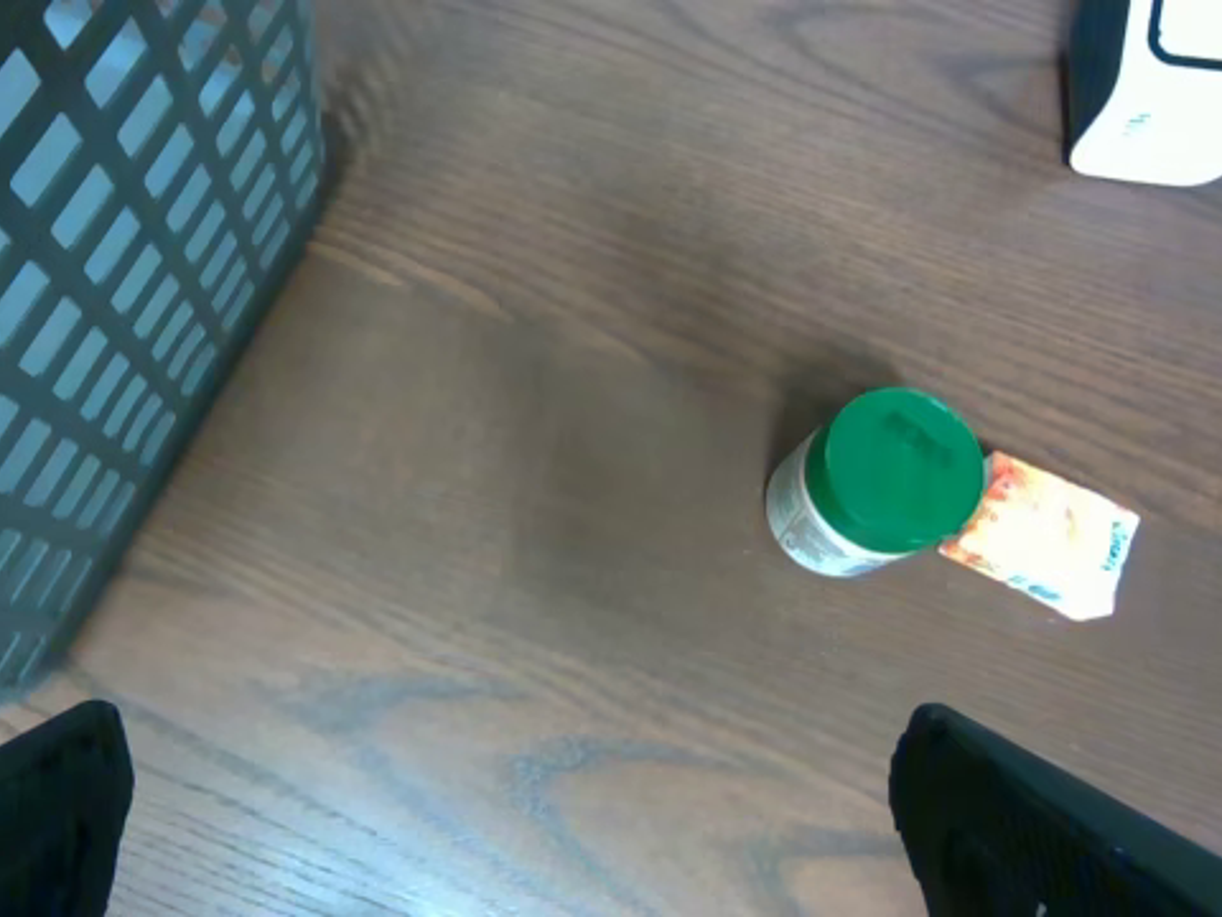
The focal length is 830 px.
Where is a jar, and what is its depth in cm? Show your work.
Pixel: (874, 487)
Edges: (775, 531), (971, 433)
Size in pixels = √((971 - 775)² + (531 - 433)²) = 219 px
Real size ≈ 9.4 cm
Depth = focal length × real size / size in pixels = 830 × 9.4 / 219 = 35.6 cm
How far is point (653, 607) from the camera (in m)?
0.398
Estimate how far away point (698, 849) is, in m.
0.368
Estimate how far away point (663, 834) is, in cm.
36.9
